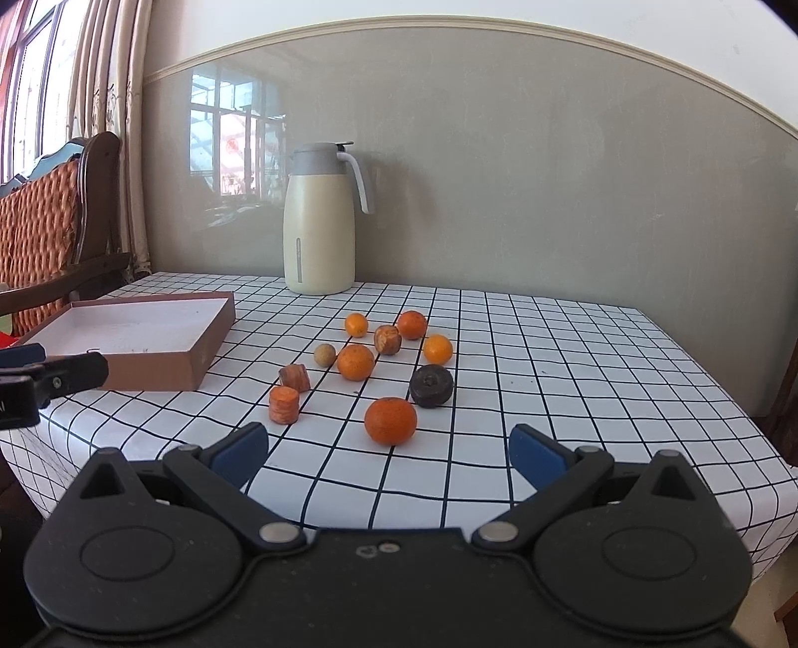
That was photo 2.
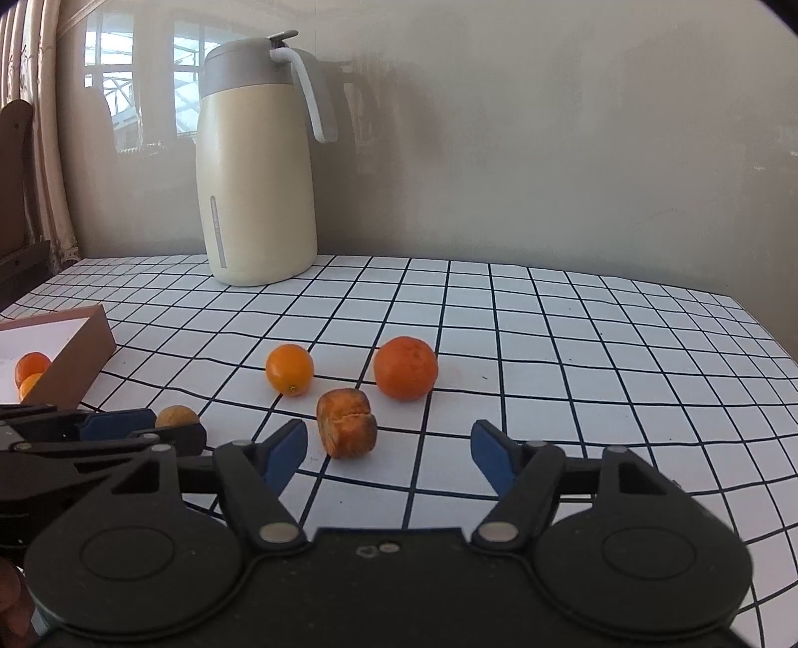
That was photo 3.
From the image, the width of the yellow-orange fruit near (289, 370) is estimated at 3.2 centimeters.
